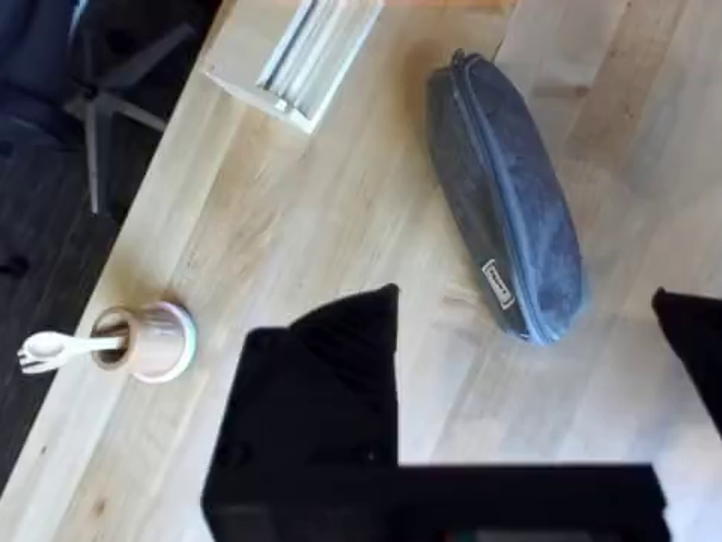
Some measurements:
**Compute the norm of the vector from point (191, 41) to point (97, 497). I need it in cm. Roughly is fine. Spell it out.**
One hundred twenty-one centimetres

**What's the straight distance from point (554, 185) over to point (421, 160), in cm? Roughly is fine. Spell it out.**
Fourteen centimetres

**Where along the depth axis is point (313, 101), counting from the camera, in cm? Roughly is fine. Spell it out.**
Fifty-four centimetres

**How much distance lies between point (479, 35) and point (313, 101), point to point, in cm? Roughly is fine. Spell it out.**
Seventeen centimetres

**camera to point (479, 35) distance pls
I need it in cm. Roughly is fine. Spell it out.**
Fifty centimetres

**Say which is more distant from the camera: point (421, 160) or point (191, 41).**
Point (191, 41)

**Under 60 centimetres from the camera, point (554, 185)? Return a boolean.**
True

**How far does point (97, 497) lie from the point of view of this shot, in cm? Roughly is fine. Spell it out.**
Fifty-seven centimetres

